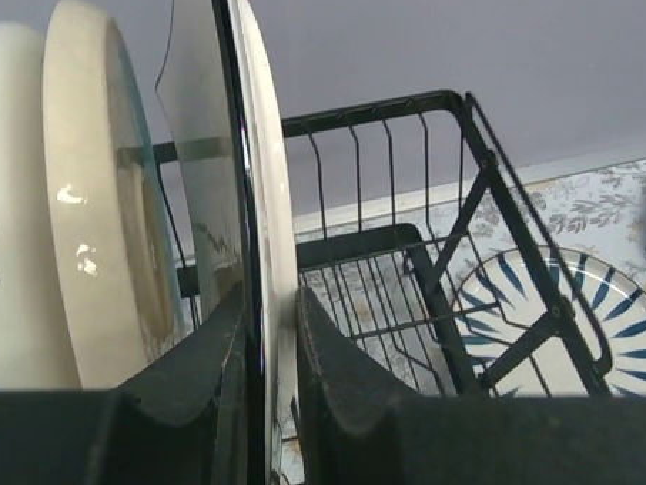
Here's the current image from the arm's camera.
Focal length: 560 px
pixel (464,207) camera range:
376 mm
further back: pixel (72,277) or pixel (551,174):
pixel (551,174)
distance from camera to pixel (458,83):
491 mm
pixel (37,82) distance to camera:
162 mm
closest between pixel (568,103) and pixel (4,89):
pixel (4,89)
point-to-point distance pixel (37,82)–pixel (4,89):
10 mm
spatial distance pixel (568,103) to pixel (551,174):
90 mm
